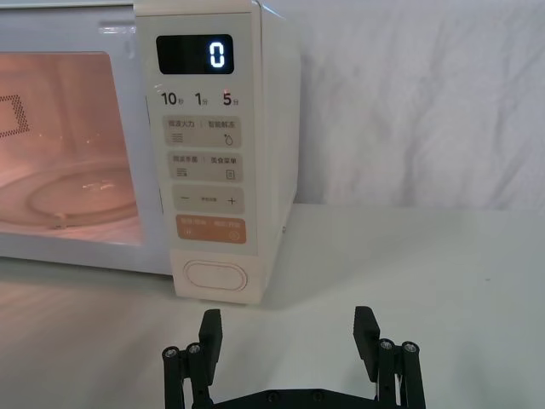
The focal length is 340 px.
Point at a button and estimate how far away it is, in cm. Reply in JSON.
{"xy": [216, 275], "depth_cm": 29.5}
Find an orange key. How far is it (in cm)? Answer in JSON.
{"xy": [210, 229], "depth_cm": 27.5}
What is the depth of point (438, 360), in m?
0.263
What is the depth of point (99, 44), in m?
0.229
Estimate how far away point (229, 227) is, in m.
0.271
